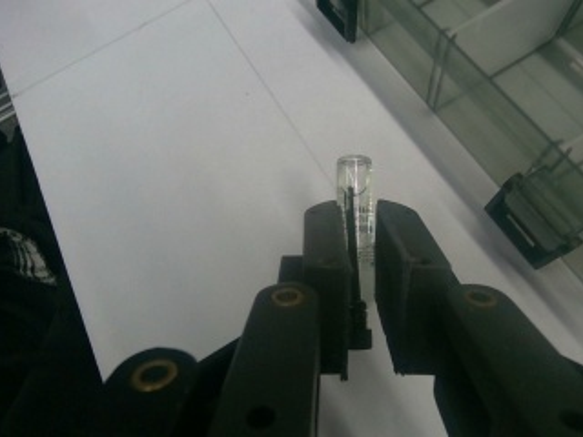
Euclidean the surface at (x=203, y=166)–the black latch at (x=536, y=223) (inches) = 4.9
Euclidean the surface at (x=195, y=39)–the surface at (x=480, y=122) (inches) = 5.5
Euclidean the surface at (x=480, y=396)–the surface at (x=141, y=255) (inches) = 5.4
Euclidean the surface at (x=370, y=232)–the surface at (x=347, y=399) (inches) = 2.6
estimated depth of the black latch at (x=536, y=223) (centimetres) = 11.1
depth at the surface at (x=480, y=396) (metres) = 0.053
